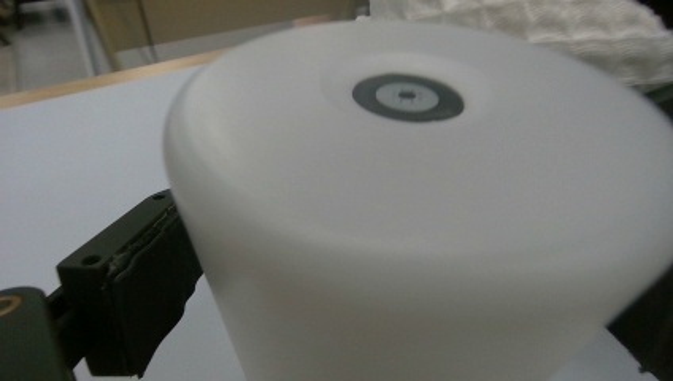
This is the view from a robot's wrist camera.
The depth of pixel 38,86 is 1768 millimeters.
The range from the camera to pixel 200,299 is 166 millimeters.
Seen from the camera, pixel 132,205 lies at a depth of 212 millimeters.
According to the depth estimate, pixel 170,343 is 150 millimeters from the camera.
